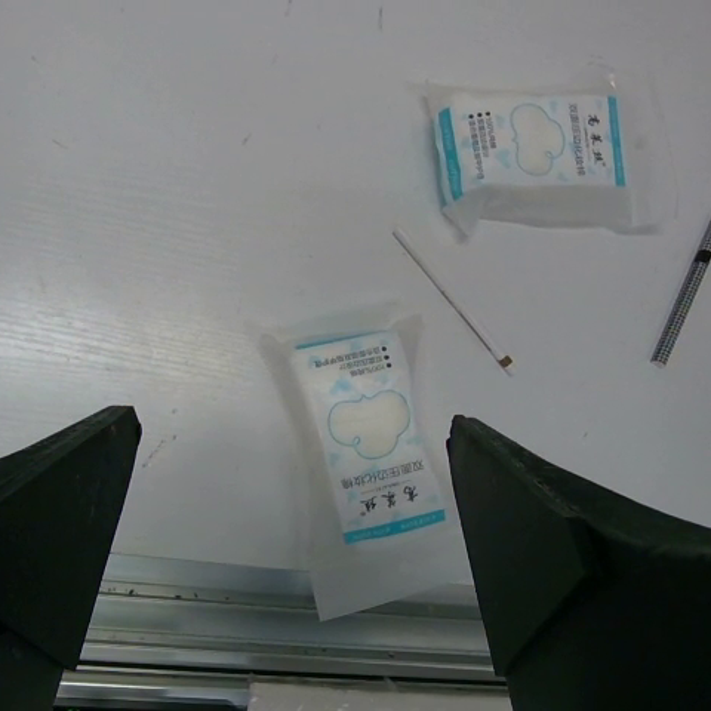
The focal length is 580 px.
<question>The metal rail is how far from the camera? [inches]</question>
<answer>14.7 in</answer>
<question>The pencil is how far from the camera? [inches]</question>
<answer>16.6 in</answer>
<question>side-to-side offset of the metal rail from fingertips
[inches]</question>
<answer>left by 0.5 in</answer>
<question>Could you tell me how far to the left or right the pencil is from the fingers? [inches]</question>
<answer>right by 11.0 in</answer>
